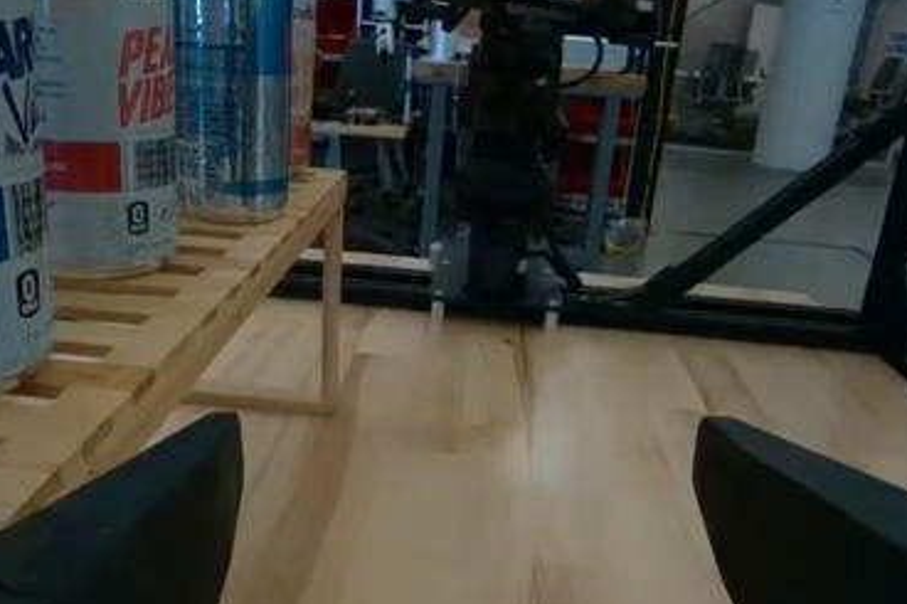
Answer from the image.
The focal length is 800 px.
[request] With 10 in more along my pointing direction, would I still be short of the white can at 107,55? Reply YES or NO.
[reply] NO
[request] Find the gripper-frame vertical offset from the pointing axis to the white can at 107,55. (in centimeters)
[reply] 4.8 cm up
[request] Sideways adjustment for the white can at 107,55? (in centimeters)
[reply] 10.9 cm left
